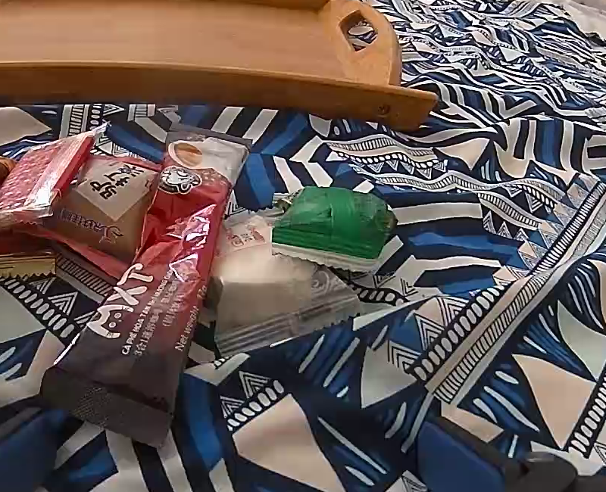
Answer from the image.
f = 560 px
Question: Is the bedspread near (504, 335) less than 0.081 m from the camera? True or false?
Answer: False

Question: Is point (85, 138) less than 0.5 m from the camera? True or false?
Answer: True

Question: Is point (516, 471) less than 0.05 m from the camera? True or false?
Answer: False

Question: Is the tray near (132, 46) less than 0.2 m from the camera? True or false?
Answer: False

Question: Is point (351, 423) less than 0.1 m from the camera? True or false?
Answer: False

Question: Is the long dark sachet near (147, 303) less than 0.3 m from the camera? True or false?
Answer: True

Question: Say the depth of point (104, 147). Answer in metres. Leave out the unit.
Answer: 0.262

